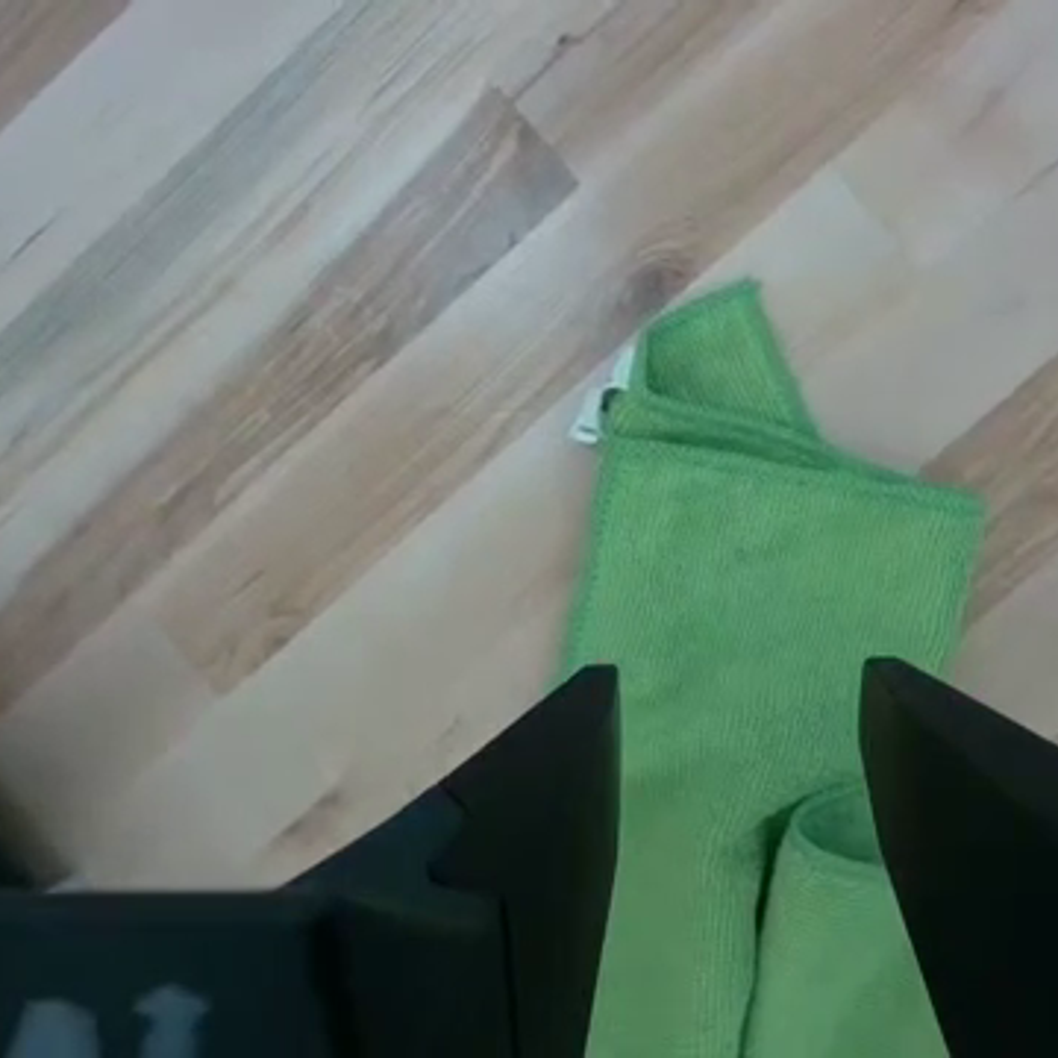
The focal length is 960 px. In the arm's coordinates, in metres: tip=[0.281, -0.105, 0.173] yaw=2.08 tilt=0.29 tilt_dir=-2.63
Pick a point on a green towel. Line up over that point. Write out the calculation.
Green towel: pixel (777, 559)
Spot straight below the gripper: (686, 569)
Gap right in the image ≈ 0.027 m
Gap up in the image ≈ 0.002 m
Image right, in the arm's axes = (cos(yaw), sin(yaw)) = (cos(2.08), sin(2.08)) = (-0.487, 0.873)
Image up, in the arm's axes = (-sin(yaw), cos(yaw)) = (-0.873, -0.487)
Move = gap right × image right + gap up × image up = 0.027 × (-0.487, 0.873) + 0.002 × (-0.873, -0.487) = (-0.015, 0.023) m
Goal = tip + move = (0.281, -0.105) + (-0.015, 0.023) = (0.266, -0.082) m
Length of the move = √((-0.015)² + 0.023²) = 0.027 m
Lined up before the move (within 0.02 m)? 0.027 ≥ 0.02, so no
